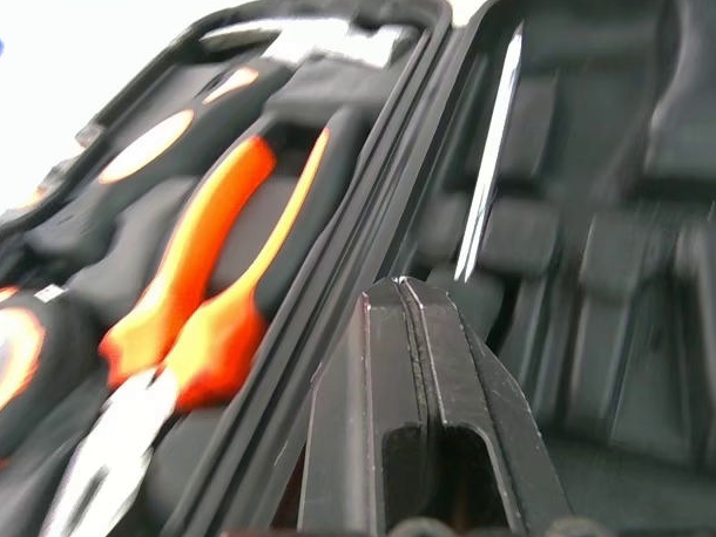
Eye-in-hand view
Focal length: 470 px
1. camera to the spot at pixel (681,150) distance pls
I need it in inches.
4.6 inches
2. Work out how far the spot at pixel (709,259) is from the camera's viewpoint. I need it in inches.
3.8 inches
3. Please report the distance between the lens and the spot at pixel (468,100). I need it in inches.
5.7 inches
4. what is distance of the spot at pixel (623,231) to the camera
I need it in inches.
4.1 inches
5. What's the z-distance of the spot at pixel (339,260) from the camera? I need it in inches.
4.5 inches
6. Give me the range from the camera to the spot at pixel (20,453). I need it in inches.
4.4 inches
7. Report the point-to-point distance between the spot at pixel (623,231) and the spot at pixel (468,100). I need it in inches.
2.6 inches
8. What's the depth to the spot at pixel (690,223)? I need it in inches.
4.1 inches
